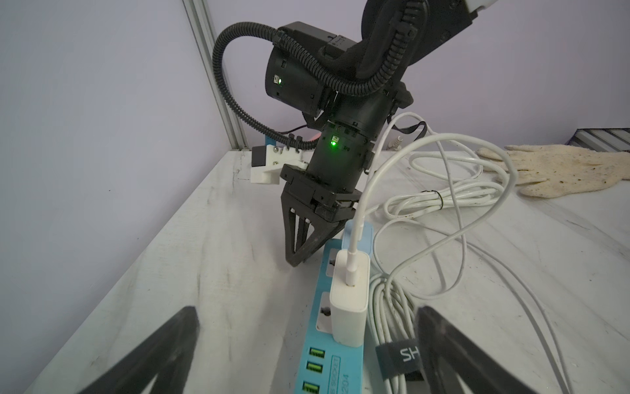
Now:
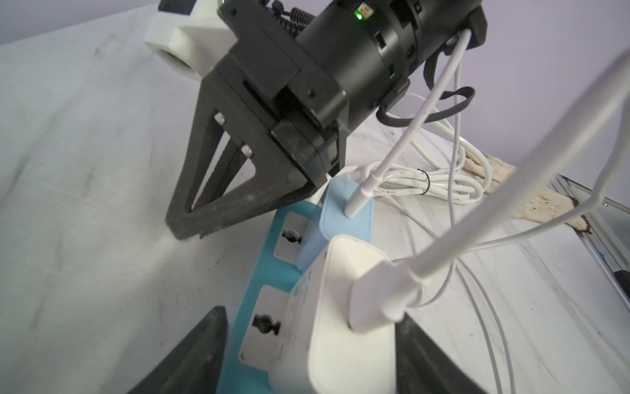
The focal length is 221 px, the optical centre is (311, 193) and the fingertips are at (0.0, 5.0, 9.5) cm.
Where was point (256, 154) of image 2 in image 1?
[312, 221]
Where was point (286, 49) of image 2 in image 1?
[308, 183]
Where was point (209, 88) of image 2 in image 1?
[284, 200]
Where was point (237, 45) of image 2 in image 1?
[289, 186]
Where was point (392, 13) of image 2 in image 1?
[346, 135]
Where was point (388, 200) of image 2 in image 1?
[408, 222]
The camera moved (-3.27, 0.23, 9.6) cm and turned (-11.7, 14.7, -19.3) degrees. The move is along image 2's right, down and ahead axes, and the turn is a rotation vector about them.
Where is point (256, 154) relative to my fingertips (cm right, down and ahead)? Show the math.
Match in image 1: (312, 221)
Lens distortion: small, but non-square pixels can throw off triangulation
Estimated depth ≈ 10.8 cm
Right of the camera = (x - centre x) · depth / focal length = (256 - 311) · 10.8 / 221 = -2.7 cm
Down from the camera = (y - centre y) · depth / focal length = (154 - 193) · 10.8 / 221 = -1.9 cm
From the fingertips = (right, down, depth) - fingertips = (-2.7, -1.9, 10.8) - (0.0, 5.0, 9.5) = (-2.7, -6.9, 1.3) cm
Would closing now pinch that exact spot? no
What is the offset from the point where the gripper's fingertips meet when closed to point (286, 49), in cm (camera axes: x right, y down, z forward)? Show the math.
Match in image 1: (308, 183)
Lens distortion: small, but non-square pixels can throw off triangulation
Estimated depth ≈ 9.3 cm
Right of the camera ≈ -1.0 cm
Down from the camera ≈ -5.7 cm
From the fingertips = (right, down, depth) - fingertips = (-1.0, -5.7, 9.3) - (0.0, 5.0, 9.5) = (-1.0, -10.7, -0.2) cm
Would closing now pinch that exact spot? no
